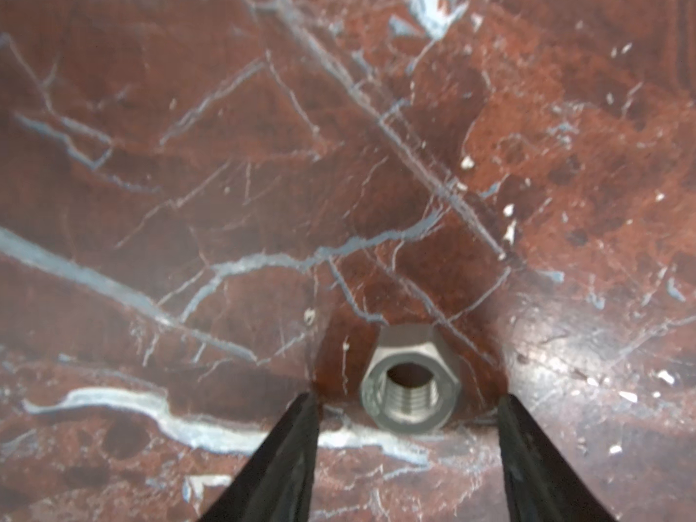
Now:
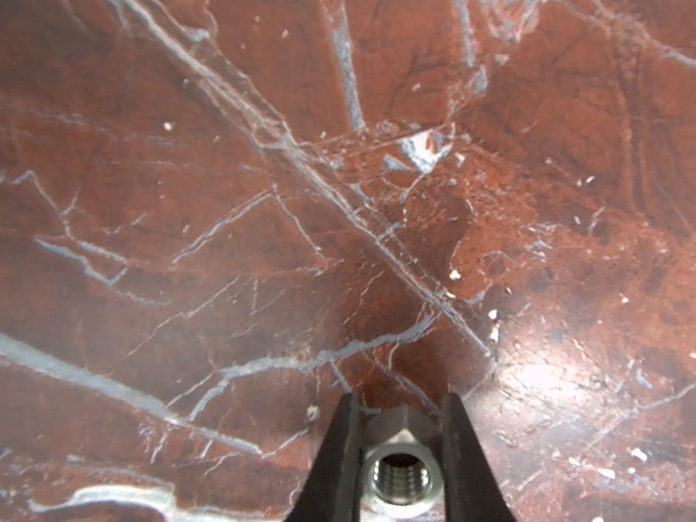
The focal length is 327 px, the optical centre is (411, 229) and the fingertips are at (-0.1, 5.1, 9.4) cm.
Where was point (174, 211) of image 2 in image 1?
[160, 83]
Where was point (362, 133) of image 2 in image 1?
out of view
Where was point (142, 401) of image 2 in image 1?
[132, 299]
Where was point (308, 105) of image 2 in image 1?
out of view
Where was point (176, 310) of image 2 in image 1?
[164, 198]
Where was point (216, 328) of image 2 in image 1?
[207, 219]
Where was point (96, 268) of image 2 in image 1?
[80, 149]
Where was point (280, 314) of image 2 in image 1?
[274, 204]
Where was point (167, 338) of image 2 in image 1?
[156, 229]
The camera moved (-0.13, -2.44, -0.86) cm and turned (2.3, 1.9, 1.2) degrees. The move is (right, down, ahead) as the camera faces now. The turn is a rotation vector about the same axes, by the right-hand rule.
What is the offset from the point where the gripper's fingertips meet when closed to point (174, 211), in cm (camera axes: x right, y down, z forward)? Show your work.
Same point in image 1: (160, 83)
Lens distortion: small
Without the rotation = (160, 83) rotated by (-2.3, -1.9, -1.2) degrees = (144, 100)
Parallax in y = 100 - 211 = -111 px
Pixels from centre = 100 - 229 = -129 px
Depth = (focal length * move down - pixels from centre * move ahead) / parallax = (327 * (-2.44) - (-129) * (-0.86)) / (-111) = (-797.88 - 110.94) / (-111) = -908.82 / (-111) = 8.2 cm
Right of the camera = (x - centre x) * depth / focal length = (174 - 411) * 8.2 / 327 = -5.9 cm
Down from the camera = (y - centre y) * depth / focal length = (211 - 229) * 8.2 / 327 = -0.5 cm
From the fingertips = (right, down, depth) - fingertips = (-5.9, -0.5, 8.2) - (-0.1, 5.1, 9.4) = (-5.8, -5.6, -1.2) cm
Between the fingers? no
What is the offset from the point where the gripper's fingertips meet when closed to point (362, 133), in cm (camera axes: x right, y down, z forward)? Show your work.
Same point in image 1: out of view, so can't triangulate
Estimated depth ≈ 8.4 cm
Right of the camera ≈ -1.2 cm
Down from the camera ≈ -2.3 cm
From the fingertips = (right, down, depth) - fingertips = (-1.2, -2.3, 8.4) - (-0.1, 5.1, 9.4) = (-1.1, -7.4, -1.0) cm
Between the fingers? no
